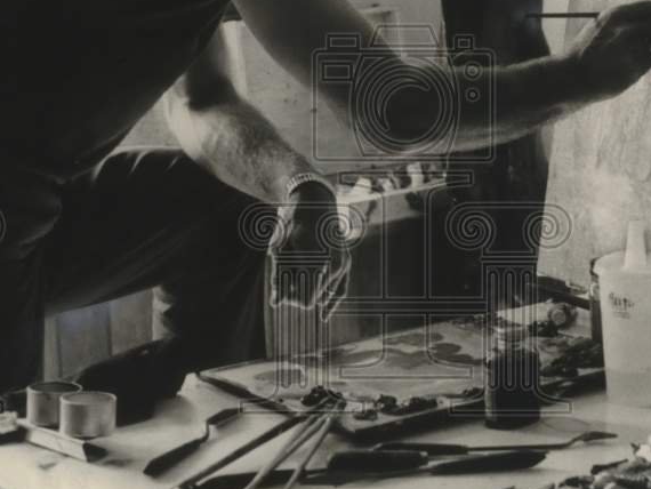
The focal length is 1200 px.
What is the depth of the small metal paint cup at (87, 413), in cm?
174.5
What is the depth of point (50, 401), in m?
1.782
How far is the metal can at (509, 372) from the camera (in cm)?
178.5
